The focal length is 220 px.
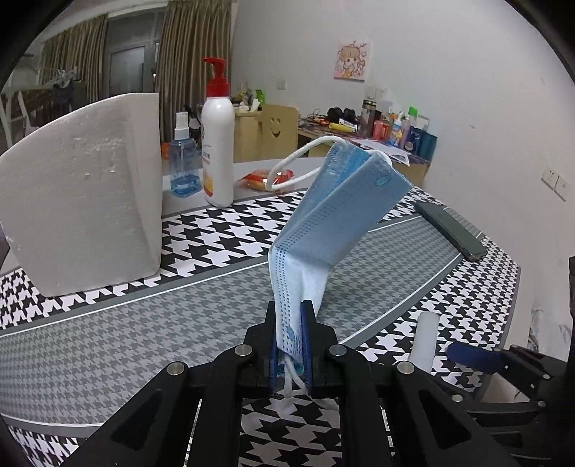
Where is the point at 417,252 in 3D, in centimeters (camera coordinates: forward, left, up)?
(25.8, -16.9, -0.3)

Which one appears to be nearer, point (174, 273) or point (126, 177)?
point (126, 177)

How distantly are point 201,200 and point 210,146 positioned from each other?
9.0 centimetres

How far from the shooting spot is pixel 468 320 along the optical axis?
175 mm

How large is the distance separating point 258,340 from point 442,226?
362 mm

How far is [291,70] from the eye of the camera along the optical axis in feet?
5.137

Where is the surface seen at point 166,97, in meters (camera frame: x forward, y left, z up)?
(2.337, 1.835, 2.290)

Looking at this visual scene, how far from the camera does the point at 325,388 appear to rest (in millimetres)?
64

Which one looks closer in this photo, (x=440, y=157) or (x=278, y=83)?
(x=440, y=157)

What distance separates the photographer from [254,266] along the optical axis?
211 mm

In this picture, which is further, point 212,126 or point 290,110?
point 290,110

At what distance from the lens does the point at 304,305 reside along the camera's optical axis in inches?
4.43

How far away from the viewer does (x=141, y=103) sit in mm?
121

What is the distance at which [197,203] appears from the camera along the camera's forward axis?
291mm

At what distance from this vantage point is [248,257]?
8.60 inches

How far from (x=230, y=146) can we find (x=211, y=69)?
365.0cm

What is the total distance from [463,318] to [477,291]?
0.073 m

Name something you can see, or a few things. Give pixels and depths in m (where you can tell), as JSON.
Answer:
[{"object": "blue spray bottle", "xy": [183, 161], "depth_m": 0.277}, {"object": "white pump bottle", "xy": [216, 143], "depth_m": 0.228}, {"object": "folded blue face mask", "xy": [334, 212], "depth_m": 0.115}, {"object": "big white foam block", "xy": [86, 215]}]
